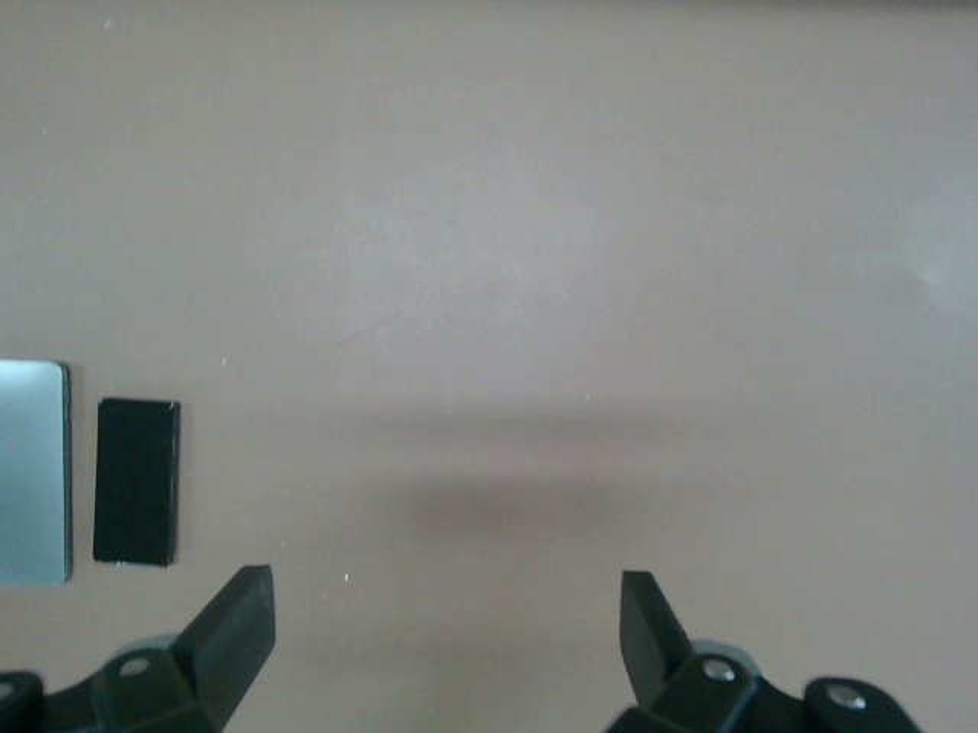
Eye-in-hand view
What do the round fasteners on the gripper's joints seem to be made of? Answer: They seem to be made of shiny metal.
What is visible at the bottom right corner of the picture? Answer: A black gripper finger
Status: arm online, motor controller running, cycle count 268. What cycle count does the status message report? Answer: The status message reports a cycle count of 268.
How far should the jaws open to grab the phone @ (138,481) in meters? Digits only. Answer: 0.078
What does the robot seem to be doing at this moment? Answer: Hovering with its gripper open
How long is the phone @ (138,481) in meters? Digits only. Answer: 0.157
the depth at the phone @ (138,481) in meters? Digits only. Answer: 0.550
